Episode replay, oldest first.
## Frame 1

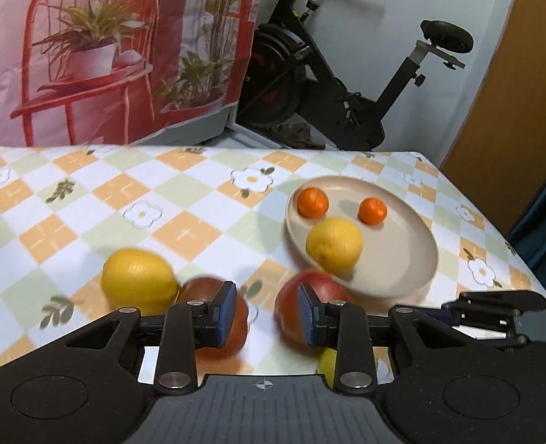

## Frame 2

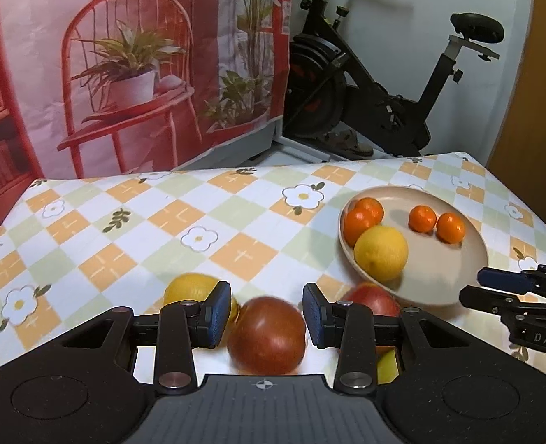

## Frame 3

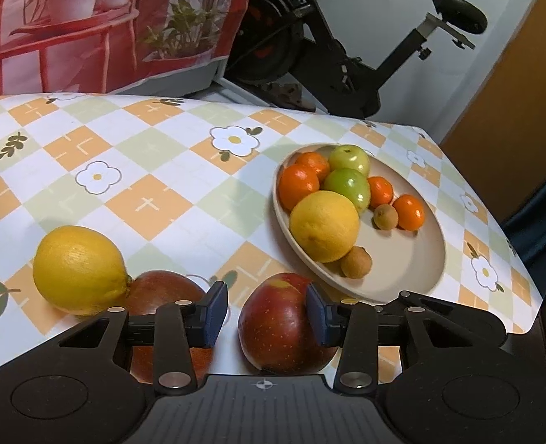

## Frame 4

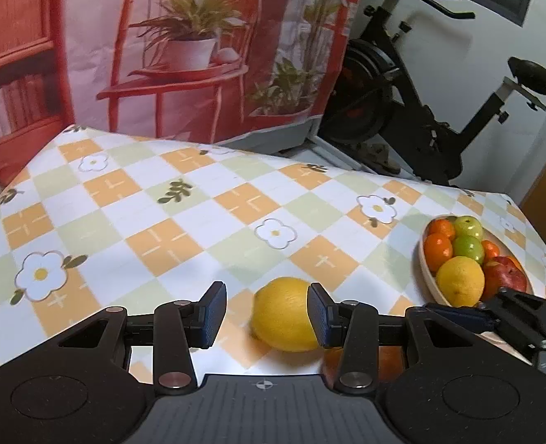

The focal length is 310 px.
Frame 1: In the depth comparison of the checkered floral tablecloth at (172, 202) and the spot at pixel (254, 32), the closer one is the checkered floral tablecloth at (172, 202).
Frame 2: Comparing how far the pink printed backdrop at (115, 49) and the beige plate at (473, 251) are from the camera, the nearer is the beige plate.
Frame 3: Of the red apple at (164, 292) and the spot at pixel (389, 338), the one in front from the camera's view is the spot at pixel (389, 338).
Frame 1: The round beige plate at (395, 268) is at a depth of 0.343 m.
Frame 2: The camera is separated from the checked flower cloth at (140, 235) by 0.355 m.
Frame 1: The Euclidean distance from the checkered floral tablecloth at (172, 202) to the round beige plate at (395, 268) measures 0.274 m.
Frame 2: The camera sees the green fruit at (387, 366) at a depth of 0.206 m.
